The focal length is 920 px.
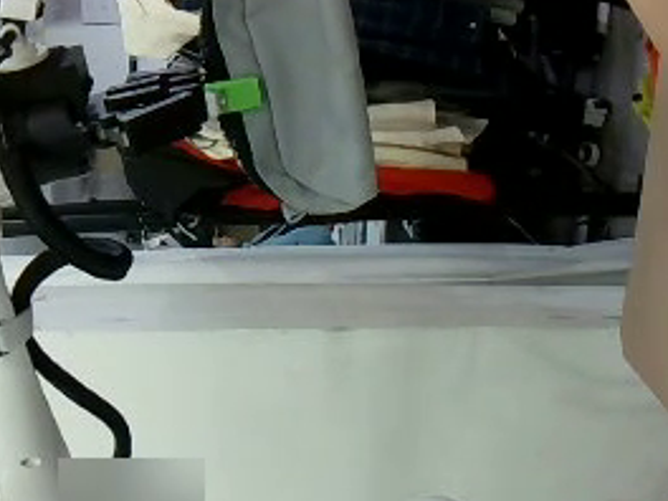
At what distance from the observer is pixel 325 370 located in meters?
1.883

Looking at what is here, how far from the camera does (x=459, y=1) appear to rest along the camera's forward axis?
1.769m

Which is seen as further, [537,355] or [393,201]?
[393,201]

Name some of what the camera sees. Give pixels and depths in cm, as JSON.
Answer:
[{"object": "pouch", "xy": [304, 59], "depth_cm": 61.0}]

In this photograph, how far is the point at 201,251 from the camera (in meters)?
2.255

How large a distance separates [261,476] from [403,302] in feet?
1.607

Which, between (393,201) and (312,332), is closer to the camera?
(312,332)

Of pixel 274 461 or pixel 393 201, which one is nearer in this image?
pixel 274 461

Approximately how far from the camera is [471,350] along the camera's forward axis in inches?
75.43

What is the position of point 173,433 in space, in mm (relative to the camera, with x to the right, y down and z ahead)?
(-338, 384, 1892)

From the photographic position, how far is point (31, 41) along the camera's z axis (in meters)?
0.577

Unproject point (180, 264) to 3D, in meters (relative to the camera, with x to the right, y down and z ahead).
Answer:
(-0.366, 0.031, 2.187)

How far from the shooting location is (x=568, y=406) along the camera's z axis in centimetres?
199.4

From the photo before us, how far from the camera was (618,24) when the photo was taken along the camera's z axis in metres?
2.853

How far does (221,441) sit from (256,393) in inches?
5.43

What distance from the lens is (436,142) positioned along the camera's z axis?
6.376 feet

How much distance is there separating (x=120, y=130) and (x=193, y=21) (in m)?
1.255

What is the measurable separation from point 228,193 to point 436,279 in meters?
0.519
